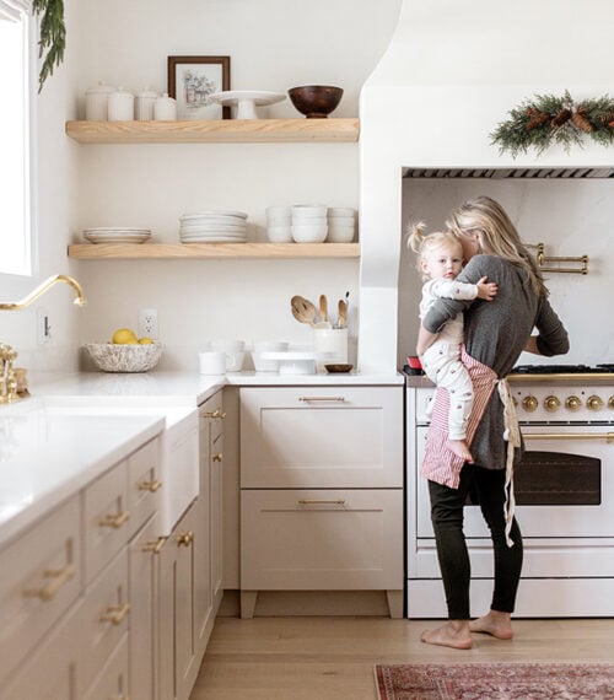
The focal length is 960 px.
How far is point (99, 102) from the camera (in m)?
3.760
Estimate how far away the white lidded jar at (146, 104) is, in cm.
373.5
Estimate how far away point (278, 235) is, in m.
3.699
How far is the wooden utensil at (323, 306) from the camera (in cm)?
377.1
